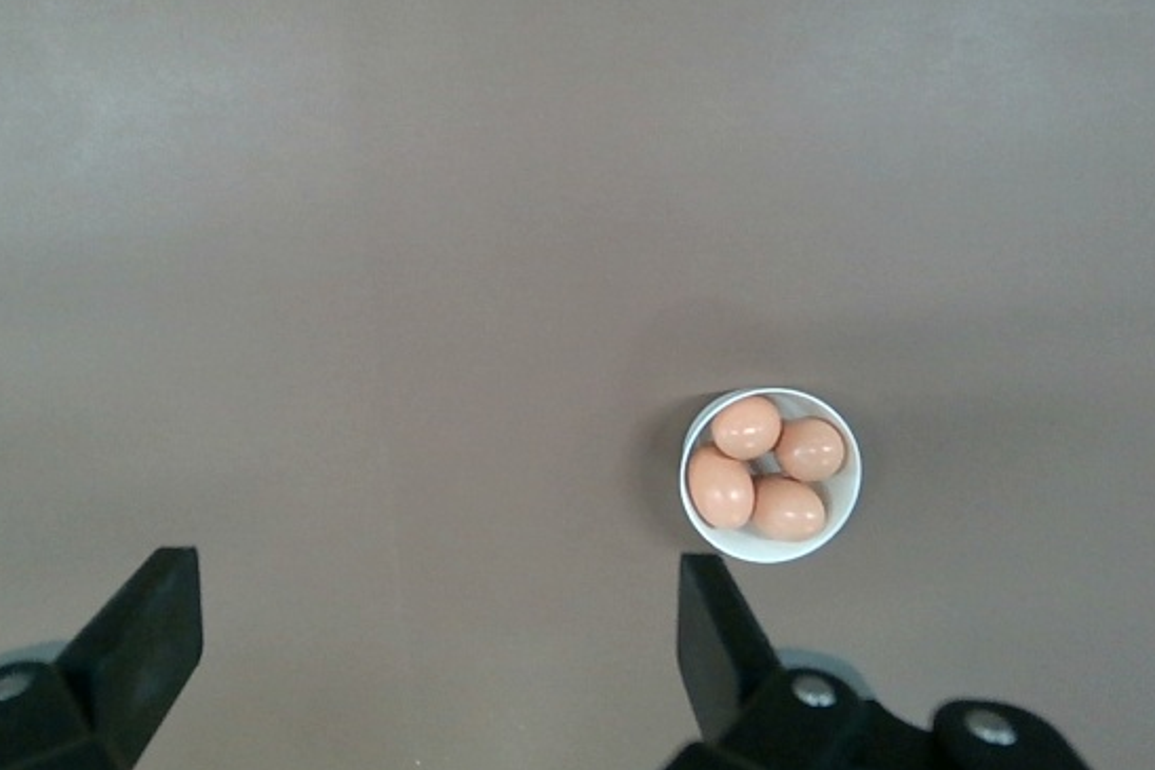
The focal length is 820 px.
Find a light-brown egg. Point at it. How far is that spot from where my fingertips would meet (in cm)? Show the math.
Where the fingertips would meet: at (446, 570), depth ≈ 16.4 cm
Light-brown egg: at (812, 450), depth ≈ 52.7 cm
Forward = object depth - fingertip depth = 52.7 - 16.4 = 36.3 cm
Right of the fingertips ≈ 21.3 cm
Down from the fingertips ≈ 5.5 cm
Total distance = √(forward² + right² + down²) = √(36.3² + 21.3² + 5.5²) = 42.4 cm
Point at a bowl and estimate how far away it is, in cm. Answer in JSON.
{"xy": [839, 492], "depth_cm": 53.7}
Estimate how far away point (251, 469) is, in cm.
58.3
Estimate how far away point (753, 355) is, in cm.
56.8
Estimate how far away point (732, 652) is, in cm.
11.5
